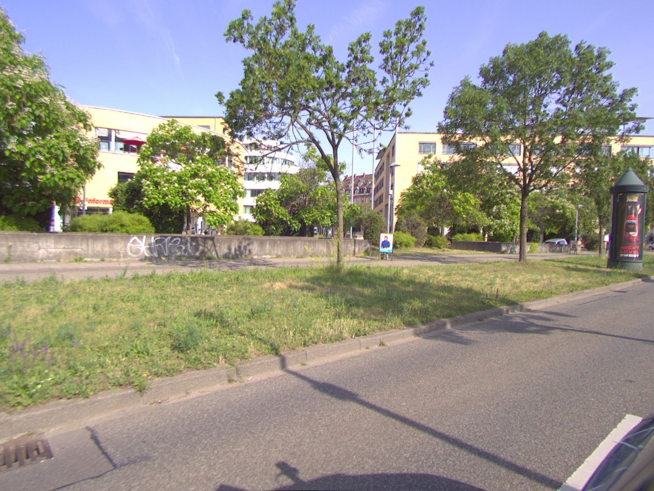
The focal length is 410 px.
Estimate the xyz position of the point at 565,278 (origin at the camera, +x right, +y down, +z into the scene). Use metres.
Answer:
(8.36, 1.11, 14.77)

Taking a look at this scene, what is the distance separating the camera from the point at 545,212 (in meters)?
51.6

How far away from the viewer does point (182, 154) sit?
65.5ft

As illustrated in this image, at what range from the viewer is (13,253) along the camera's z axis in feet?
37.7

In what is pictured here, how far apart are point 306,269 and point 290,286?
2103 mm

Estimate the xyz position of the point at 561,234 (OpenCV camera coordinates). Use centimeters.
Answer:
(3026, -138, 5429)

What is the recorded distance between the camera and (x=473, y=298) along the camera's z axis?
934cm

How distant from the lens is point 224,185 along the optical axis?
22.1m

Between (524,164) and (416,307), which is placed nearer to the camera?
(416,307)

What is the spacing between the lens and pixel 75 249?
1261 cm

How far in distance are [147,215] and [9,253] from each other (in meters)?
9.36

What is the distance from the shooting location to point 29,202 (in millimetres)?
14854

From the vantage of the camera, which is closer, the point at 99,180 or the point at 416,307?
the point at 416,307

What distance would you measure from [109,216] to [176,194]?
3.52 metres

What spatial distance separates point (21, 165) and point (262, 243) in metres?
9.13

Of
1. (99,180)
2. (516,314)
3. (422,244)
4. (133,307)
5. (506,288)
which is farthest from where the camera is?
(99,180)

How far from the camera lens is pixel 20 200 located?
17218 mm

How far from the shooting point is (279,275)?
10.6 m

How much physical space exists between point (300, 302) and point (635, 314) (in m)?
7.19

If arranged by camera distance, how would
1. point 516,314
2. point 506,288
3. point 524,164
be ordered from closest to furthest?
1. point 516,314
2. point 506,288
3. point 524,164

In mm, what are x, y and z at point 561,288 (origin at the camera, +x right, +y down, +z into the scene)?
(6703, 1180, 11994)

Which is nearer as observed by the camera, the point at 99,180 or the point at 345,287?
the point at 345,287

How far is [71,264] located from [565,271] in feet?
62.4
